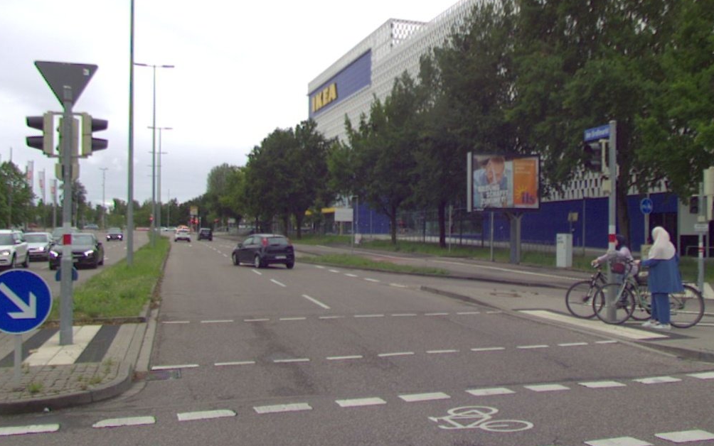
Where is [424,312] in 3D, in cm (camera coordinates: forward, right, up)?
(1438, 137, -176)

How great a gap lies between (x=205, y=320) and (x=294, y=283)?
10.4 m

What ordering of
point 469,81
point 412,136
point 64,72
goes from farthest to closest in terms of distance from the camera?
point 412,136, point 469,81, point 64,72

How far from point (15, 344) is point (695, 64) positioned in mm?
26881

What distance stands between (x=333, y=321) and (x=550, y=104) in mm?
27277

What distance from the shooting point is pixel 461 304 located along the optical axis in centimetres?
1622

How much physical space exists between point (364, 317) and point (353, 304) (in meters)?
2.63

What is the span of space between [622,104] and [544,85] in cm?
420

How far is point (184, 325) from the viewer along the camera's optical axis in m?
12.0

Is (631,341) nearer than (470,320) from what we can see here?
Yes

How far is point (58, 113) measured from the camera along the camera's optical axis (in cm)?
981

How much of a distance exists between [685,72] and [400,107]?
32.9m

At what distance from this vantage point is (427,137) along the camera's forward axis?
152ft

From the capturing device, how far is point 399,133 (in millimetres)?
57886

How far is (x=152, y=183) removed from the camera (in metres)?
47.4

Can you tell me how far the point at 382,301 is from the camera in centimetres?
1679

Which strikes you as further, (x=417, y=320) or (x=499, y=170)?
(x=499, y=170)

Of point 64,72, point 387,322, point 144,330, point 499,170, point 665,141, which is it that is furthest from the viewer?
point 499,170

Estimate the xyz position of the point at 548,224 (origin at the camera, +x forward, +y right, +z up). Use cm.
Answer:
(6622, 1796, -14)

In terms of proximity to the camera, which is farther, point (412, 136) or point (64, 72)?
point (412, 136)

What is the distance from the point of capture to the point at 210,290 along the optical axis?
19.0 meters

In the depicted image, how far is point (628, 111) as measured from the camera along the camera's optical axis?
31862 mm

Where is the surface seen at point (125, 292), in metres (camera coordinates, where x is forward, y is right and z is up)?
(16.23, -5.25, -1.56)
